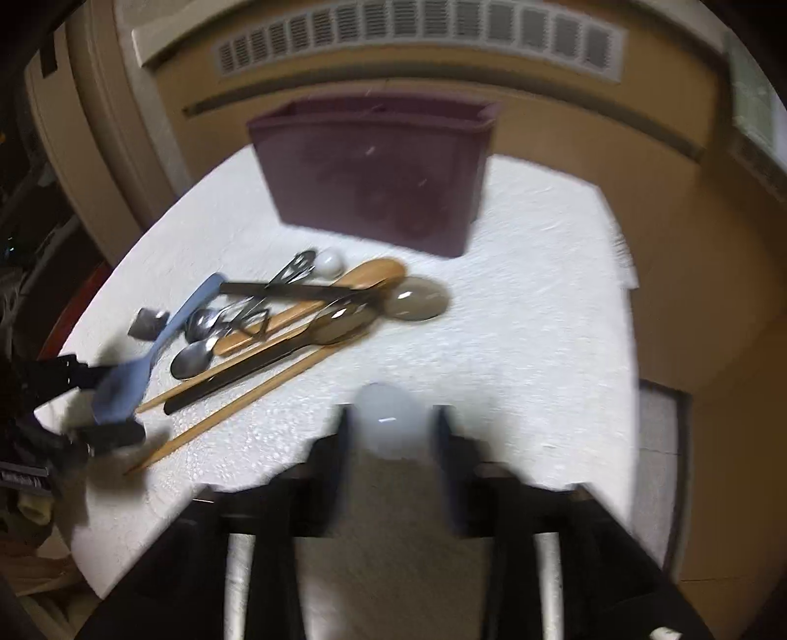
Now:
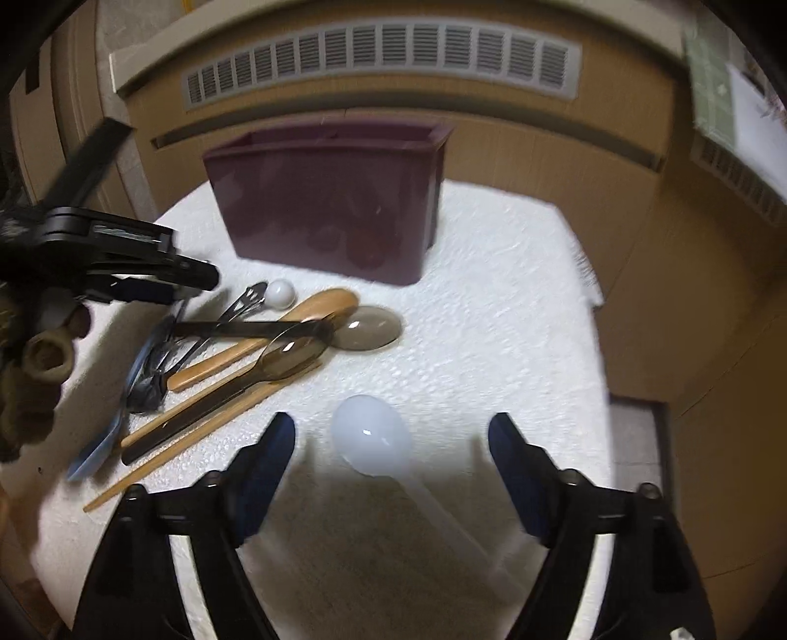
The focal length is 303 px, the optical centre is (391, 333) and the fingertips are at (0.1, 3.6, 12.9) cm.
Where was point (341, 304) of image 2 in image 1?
[390, 273]
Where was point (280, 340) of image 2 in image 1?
[330, 307]
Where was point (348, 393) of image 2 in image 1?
[396, 361]
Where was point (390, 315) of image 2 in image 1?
[438, 287]
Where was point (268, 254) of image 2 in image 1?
[315, 221]
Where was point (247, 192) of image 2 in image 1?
[292, 161]
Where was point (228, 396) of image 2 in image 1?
[279, 360]
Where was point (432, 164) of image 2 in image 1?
[481, 143]
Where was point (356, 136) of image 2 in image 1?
[404, 111]
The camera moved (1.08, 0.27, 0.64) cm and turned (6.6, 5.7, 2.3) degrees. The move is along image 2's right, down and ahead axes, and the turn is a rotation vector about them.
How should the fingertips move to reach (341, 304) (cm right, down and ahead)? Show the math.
Same point in image 1: (390, 273)
Lens distortion: small
With the camera's turn undone = (390, 273) rotated by (-6.6, -5.7, -2.3) degrees = (358, 309)
Shift in x = 358 - 341 = 17 px
Pixels from centre = 358 - 391 = -33 px
Depth = (focal length * move right - pixels from centre * move ahead) / shift = (303 * 1.08 - (-33) * 0.64) / 17 = (327.24 - (-21.12)) / 17 = 348.36 / 17 = 20.5 cm
Right of the camera = (x - centre x) * depth / focal length = (341 - 391) * 20.5 / 303 = -3.4 cm
Down from the camera = (y - centre y) * depth / focal length = (304 - 333) * 20.5 / 303 = -2.0 cm
From the fingertips = (right, down, depth) - fingertips = (-3.4, -2.0, 20.5) - (0.1, 3.6, 12.9) = (-3.5, -5.6, 7.6) cm
Between the fingers? no
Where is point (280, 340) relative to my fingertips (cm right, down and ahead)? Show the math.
Same point in image 1: (330, 307)
Lens distortion: too large to triangulate
Depth ~ 16.9 cm
Right of the camera ~ -6.5 cm
Down from the camera ~ 0.4 cm
From the fingertips = (right, down, depth) - fingertips = (-6.5, 0.4, 16.9) - (0.1, 3.6, 12.9) = (-6.6, -3.2, 4.0) cm
Between the fingers? no
